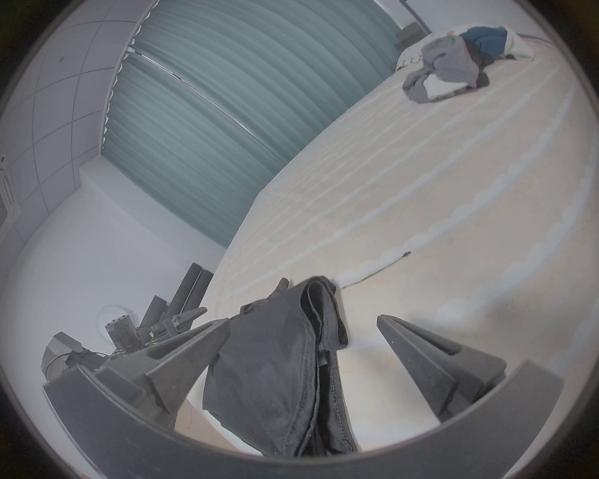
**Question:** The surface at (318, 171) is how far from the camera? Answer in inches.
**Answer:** It's roughly 19.4 in from the lens.

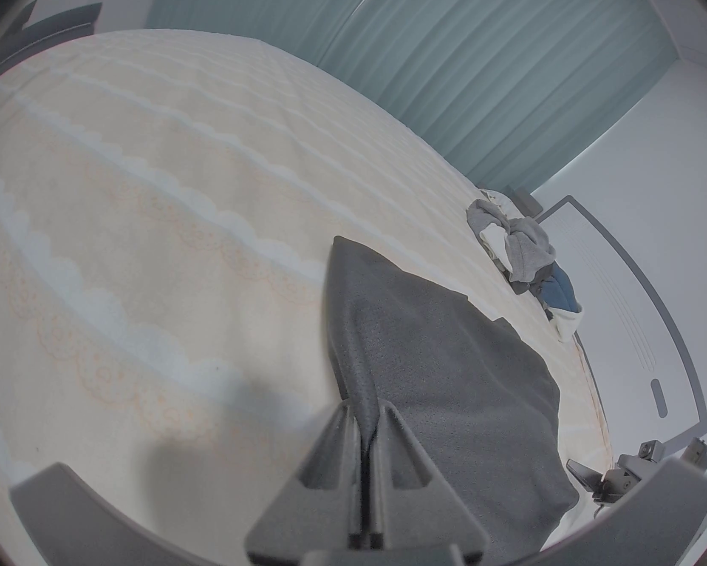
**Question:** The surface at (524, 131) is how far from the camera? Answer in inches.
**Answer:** It's roughly 41.1 in from the lens.

